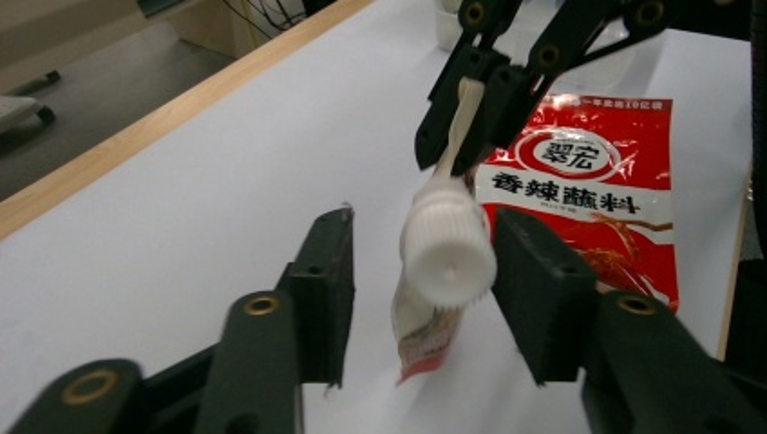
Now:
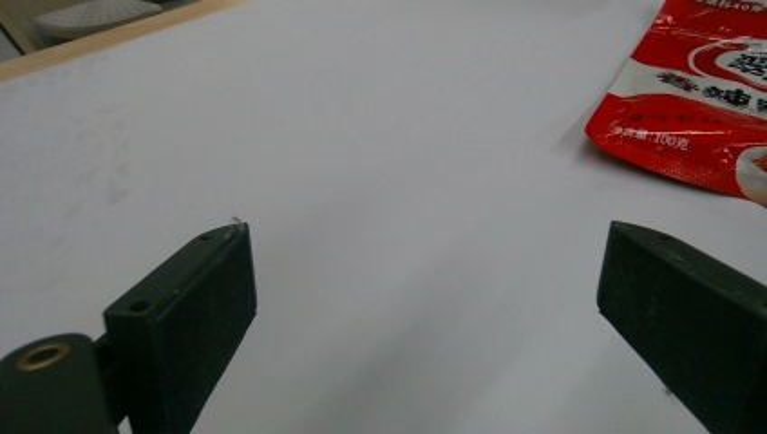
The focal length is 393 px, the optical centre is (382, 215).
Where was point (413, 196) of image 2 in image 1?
hidden
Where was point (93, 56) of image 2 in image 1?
out of view
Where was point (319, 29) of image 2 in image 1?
[208, 177]
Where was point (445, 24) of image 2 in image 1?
[321, 148]
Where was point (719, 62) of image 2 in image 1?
[536, 154]
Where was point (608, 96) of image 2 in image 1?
hidden
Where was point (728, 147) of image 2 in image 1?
hidden
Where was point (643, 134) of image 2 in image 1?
hidden
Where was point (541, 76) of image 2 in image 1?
[406, 193]
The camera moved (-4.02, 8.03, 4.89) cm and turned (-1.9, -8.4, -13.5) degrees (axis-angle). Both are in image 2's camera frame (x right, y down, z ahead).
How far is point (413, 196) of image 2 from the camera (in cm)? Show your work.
Same point in image 1: hidden, so can't triangulate
Depth ≈ 21.2 cm
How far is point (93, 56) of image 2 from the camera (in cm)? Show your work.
Same point in image 1: out of view, so can't triangulate
Depth ≈ 31.7 cm
